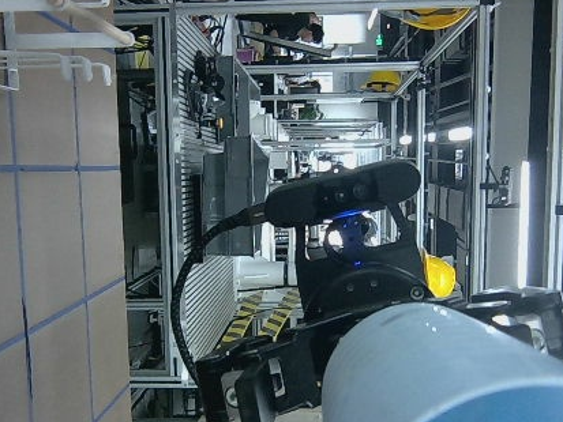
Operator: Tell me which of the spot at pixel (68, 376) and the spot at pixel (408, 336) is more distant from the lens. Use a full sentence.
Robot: From the camera's viewpoint, the farther of the spot at pixel (68, 376) and the spot at pixel (408, 336) is the spot at pixel (68, 376).
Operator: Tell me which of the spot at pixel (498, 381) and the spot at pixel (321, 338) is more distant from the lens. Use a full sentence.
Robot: From the camera's viewpoint, the farther of the spot at pixel (498, 381) and the spot at pixel (321, 338) is the spot at pixel (321, 338).
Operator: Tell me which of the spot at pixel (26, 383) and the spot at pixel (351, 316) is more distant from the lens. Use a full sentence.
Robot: From the camera's viewpoint, the farther of the spot at pixel (26, 383) and the spot at pixel (351, 316) is the spot at pixel (26, 383).
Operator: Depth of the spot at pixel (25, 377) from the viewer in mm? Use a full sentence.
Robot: Looking through the camera, the spot at pixel (25, 377) is about 908 mm away.
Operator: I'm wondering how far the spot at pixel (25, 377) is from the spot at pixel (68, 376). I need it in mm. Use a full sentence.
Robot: Measured point to point, the spot at pixel (68, 376) and the spot at pixel (25, 377) are 164 mm apart.
